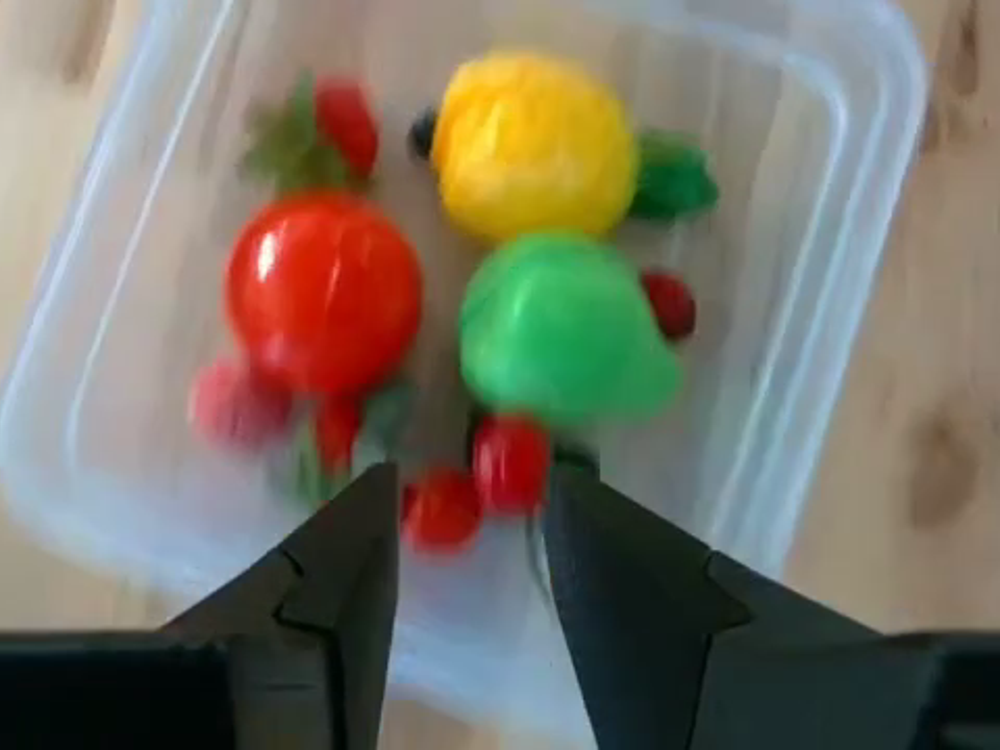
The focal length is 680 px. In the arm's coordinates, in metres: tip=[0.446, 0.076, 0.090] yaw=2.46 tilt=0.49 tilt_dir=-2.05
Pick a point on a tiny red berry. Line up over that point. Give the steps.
Tiny red berry: at (442, 507)
Going straight down, the gripper lands at: (490, 488)
Gap right in the picture ≈ -0.013 m
Gap up in the picture ≈ -0.004 m
Picture right, in the arm's axes = (cos(yaw), sin(yaw)) = (cos(2.46), sin(2.46)) = (-0.777, 0.630)
Picture up, in the arm's axes = (-sin(yaw), cos(yaw)) = (-0.630, -0.777)
Move = gap right × picture right + gap up × picture up = -0.013 × (-0.777, 0.630) + (-0.004) × (-0.630, -0.777) = (0.013, -0.005) m
Target = tip + move = (0.446, 0.076) + (0.013, -0.005) = (0.459, 0.071) m
Distance to move = √(0.013² + (-0.005)²) = 0.014 m
Lined up to begin with (within 0.02 m)? 0.014 < 0.02, so yes
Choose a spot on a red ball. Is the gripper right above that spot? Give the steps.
Red ball: at (321, 271)
Going straight down, the gripper lands at: (490, 488)
Gap right in the picture ≈ -0.041 m
Gap up in the picture ≈ 0.055 m
Picture right, in the arm's axes = (cos(yaw), sin(yaw)) = (cos(2.46), sin(2.46)) = (-0.777, 0.630)
Picture up, in the arm's axes = (-sin(yaw), cos(yaw)) = (-0.630, -0.777)
Move = gap right × picture right + gap up × picture up = -0.041 × (-0.777, 0.630) + 0.055 × (-0.630, -0.777) = (-0.003, -0.069) m
Target = tip + move = (0.446, 0.076) + (-0.003, -0.069) = (0.443, 0.007) m
Distance to move = √((-0.003)² + (-0.069)²) = 0.069 m
Lined up (within 0.02 m)? 0.069 ≥ 0.02, so no
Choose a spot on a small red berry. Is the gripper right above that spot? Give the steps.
Small red berry: at (669, 292)
Going straight down, the gripper lands at: (490, 488)
Gap right in the picture ≈ 0.052 m
Gap up in the picture ≈ 0.055 m
Picture right, in the arm's axes = (cos(yaw), sin(yaw)) = (cos(2.46), sin(2.46)) = (-0.777, 0.630)
Picture up, in the arm's axes = (-sin(yaw), cos(yaw)) = (-0.630, -0.777)
Move = gap right × picture right + gap up × picture up = 0.052 × (-0.777, 0.630) + 0.055 × (-0.630, -0.777) = (-0.075, -0.010) m
Target = tip + move = (0.446, 0.076) + (-0.075, -0.010) = (0.371, 0.066) m
Distance to move = √((-0.075)² + (-0.010)²) = 0.076 m
Lined up (within 0.02 m)? 0.076 ≥ 0.02, so no
